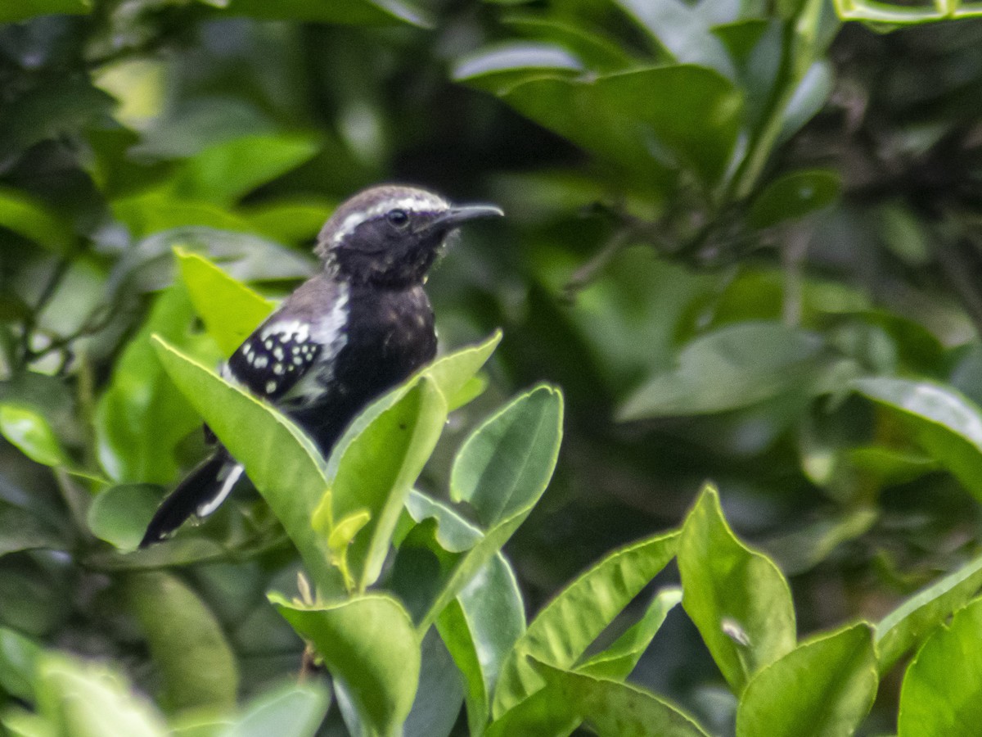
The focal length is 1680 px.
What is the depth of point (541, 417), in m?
0.316
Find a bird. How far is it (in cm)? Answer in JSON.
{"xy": [337, 332], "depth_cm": 42.3}
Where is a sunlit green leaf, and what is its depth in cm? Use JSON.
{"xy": [733, 594], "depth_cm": 30.4}
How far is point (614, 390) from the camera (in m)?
0.495
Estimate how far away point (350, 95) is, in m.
0.516
